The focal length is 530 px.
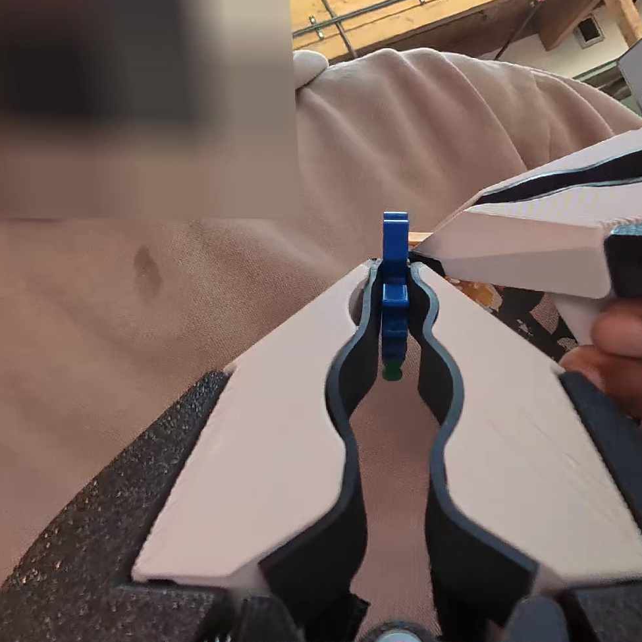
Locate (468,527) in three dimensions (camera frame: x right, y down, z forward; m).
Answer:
(0.020, 0.027, 0.067)

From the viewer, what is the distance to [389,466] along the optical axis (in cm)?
23.0

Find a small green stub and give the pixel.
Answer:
(390, 372)

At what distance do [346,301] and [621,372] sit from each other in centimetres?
6.6

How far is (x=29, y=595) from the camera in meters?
0.067

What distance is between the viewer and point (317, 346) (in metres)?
0.103

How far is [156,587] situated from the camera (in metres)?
0.066

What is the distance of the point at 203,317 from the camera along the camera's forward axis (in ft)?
0.804

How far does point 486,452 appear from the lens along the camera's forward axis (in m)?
0.077

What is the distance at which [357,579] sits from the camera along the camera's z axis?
212 millimetres

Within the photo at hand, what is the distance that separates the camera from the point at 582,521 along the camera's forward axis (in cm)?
6.5

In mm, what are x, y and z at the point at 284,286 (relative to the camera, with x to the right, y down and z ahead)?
(-14, -16, 252)
